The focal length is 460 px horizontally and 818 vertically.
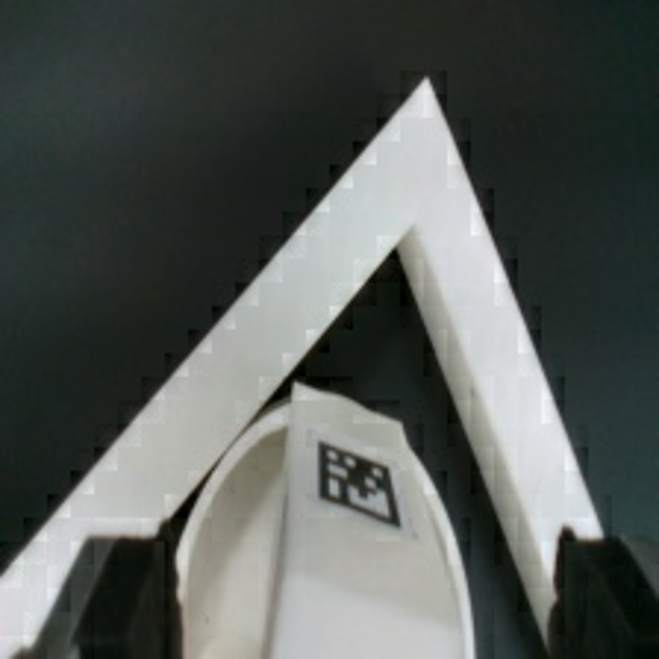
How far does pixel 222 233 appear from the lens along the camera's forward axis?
0.581 ft

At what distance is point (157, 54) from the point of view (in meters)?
0.176

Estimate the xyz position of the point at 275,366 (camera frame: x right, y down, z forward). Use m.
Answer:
(-0.019, 0.008, 0.148)

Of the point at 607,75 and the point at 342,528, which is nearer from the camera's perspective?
the point at 342,528

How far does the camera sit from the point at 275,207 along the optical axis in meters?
0.179

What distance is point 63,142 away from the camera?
0.173m

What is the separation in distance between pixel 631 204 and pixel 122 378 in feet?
0.675

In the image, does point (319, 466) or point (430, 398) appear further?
point (430, 398)

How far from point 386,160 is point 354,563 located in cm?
8.5

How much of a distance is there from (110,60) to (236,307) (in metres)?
0.080

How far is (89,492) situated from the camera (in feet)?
0.463

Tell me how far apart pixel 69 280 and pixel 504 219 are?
0.168 m

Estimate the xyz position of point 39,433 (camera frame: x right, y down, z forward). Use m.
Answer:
(-0.107, 0.023, 0.170)

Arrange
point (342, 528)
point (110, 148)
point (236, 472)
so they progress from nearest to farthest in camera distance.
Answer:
point (342, 528)
point (236, 472)
point (110, 148)

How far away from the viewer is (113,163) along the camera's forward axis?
0.572 ft

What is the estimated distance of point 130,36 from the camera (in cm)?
17.6

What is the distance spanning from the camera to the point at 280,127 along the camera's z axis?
0.590 ft

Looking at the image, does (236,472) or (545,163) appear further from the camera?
(545,163)

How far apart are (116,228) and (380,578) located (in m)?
0.131

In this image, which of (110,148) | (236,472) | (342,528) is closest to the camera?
(342,528)

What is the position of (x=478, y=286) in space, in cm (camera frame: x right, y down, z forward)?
(4.8, -0.7, 15.5)

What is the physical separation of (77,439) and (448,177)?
0.143m

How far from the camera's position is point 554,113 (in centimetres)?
19.0
